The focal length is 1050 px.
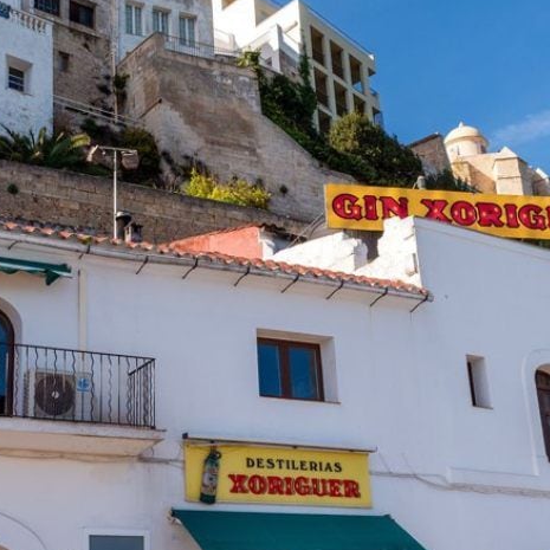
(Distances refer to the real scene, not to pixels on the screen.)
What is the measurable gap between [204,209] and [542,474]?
18795mm

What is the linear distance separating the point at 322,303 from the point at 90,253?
3730mm

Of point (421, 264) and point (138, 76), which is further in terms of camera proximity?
point (138, 76)

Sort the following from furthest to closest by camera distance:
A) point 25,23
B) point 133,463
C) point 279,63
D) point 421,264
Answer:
point 279,63
point 25,23
point 421,264
point 133,463

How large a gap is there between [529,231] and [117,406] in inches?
411

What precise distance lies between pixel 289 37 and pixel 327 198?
134ft

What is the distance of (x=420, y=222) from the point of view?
16975 millimetres

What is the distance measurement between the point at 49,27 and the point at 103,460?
94.6ft

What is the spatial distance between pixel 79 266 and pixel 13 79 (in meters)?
25.2

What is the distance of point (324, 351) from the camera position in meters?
15.7

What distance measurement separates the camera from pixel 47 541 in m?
12.2

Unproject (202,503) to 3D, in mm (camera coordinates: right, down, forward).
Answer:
(-919, 2915, 13344)

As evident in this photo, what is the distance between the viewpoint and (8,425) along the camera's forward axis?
1172 centimetres

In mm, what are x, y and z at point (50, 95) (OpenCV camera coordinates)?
(-8034, -6428, 37794)

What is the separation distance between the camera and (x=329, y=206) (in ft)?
61.4

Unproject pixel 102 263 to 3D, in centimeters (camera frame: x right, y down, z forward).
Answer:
(-228, -15, 1389)

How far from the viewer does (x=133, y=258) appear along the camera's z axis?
13984mm

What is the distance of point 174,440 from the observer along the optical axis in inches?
533

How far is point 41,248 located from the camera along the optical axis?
1348 cm

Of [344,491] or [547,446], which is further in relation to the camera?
[547,446]

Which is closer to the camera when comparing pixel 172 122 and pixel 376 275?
pixel 376 275

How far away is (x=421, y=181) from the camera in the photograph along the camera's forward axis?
21.1 meters

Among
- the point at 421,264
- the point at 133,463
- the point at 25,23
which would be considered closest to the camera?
the point at 133,463
